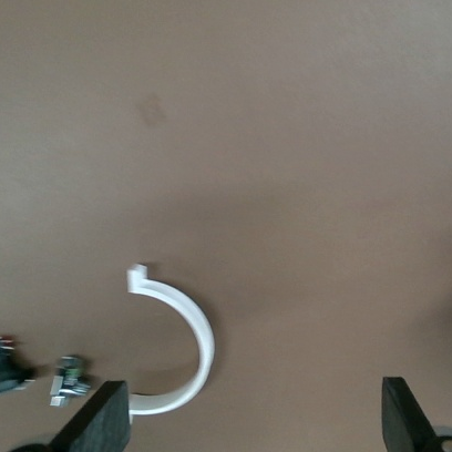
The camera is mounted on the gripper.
The side offset from the fingertips to the white curved clip @ x=206, y=343 works out to 7.8cm to the left.
Only counting the approach direction, the white curved clip @ x=206, y=343 is forward of the fingertip plane by 31.1cm.
